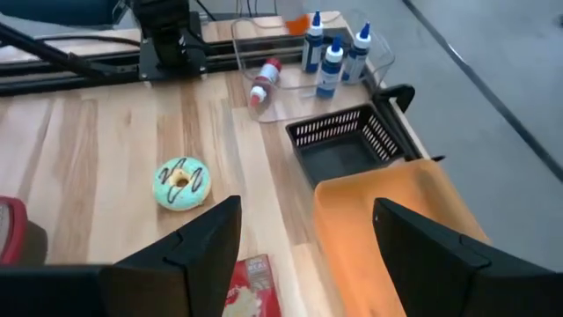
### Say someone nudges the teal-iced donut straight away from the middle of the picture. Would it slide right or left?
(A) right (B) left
(B)

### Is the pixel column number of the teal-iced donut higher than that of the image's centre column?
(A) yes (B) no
(B)

